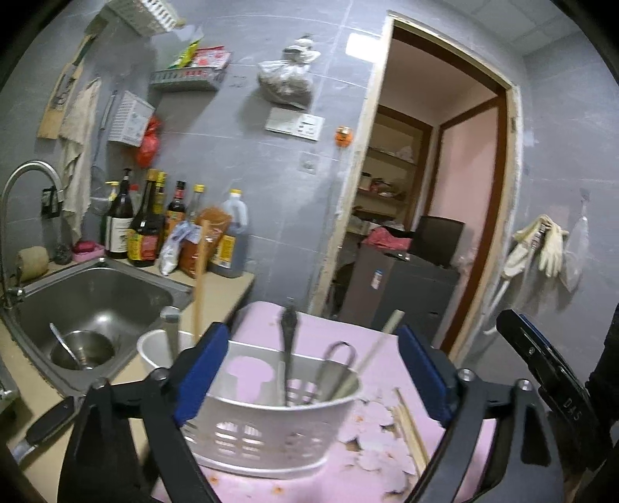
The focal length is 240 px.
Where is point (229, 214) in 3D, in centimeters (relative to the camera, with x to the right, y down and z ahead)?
(-23.1, -13.1, 64.0)

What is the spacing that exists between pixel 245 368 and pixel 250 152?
2.041 feet

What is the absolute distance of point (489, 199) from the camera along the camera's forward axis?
2.807 ft

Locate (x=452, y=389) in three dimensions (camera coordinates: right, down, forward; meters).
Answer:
(0.050, 0.045, 0.064)

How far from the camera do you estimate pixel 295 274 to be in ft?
2.536

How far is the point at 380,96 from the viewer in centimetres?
170.6

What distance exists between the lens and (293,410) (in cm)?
13.7

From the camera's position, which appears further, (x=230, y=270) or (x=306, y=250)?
(x=306, y=250)

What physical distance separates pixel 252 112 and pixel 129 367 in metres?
0.756

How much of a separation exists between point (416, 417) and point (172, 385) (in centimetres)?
36.6

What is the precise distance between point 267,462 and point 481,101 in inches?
78.50

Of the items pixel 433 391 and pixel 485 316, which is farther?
pixel 485 316

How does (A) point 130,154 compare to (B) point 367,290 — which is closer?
(A) point 130,154

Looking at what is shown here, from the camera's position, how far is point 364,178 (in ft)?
6.425

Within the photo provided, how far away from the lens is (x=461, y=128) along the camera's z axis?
1340 millimetres

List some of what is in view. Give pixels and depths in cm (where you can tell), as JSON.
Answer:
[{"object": "pink mat", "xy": [321, 333], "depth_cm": 48.9}, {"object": "spoon", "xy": [288, 348]}, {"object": "chopstick", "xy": [389, 324]}, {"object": "white utensil basket", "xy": [267, 422], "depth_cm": 13.6}, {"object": "steel sink", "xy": [97, 294]}]

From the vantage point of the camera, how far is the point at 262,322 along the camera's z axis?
0.467 m

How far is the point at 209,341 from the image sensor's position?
0.299 ft
